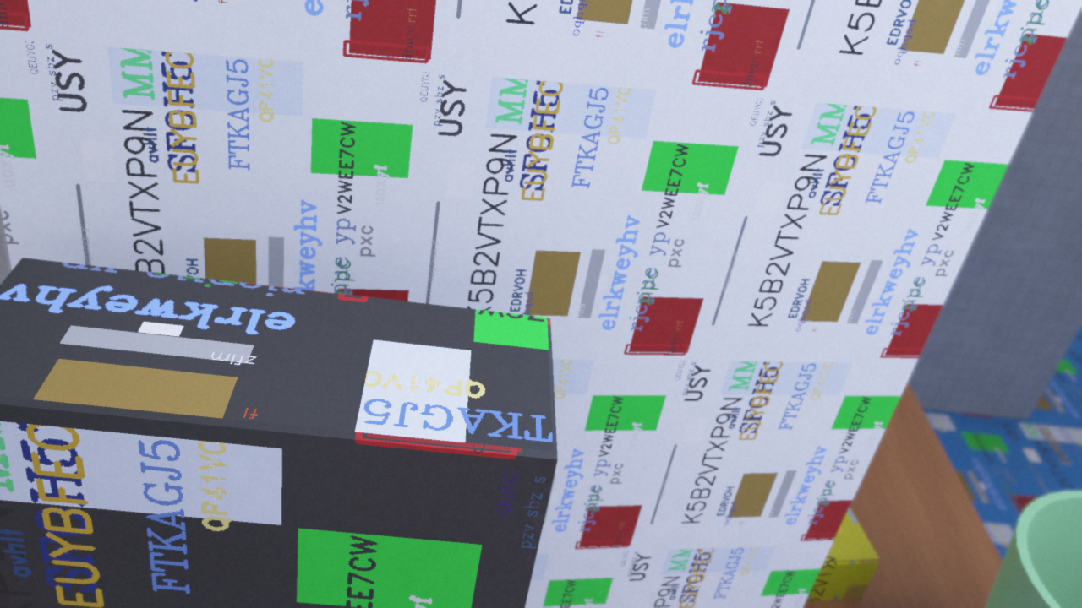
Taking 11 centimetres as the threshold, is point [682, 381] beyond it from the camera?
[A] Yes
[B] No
A
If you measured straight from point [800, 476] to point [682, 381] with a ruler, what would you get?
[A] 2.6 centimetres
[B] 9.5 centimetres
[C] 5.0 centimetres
C
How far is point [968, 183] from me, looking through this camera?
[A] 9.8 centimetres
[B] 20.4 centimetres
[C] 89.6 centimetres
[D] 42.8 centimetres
B
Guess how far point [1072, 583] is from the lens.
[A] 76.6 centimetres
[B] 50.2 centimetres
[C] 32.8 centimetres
C
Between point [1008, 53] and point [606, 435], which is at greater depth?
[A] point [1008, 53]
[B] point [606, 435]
B
